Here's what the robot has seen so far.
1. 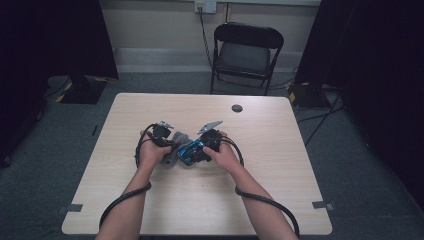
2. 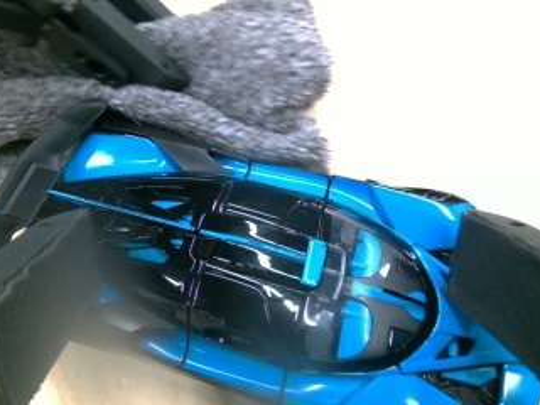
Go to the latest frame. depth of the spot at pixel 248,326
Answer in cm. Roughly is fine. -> 9 centimetres
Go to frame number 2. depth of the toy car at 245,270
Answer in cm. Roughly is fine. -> 9 centimetres
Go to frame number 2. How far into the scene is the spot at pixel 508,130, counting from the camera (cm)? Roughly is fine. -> 15 centimetres
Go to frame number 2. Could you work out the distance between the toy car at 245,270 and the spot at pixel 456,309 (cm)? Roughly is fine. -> 5 centimetres
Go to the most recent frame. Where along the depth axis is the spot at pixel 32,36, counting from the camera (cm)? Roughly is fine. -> 9 centimetres
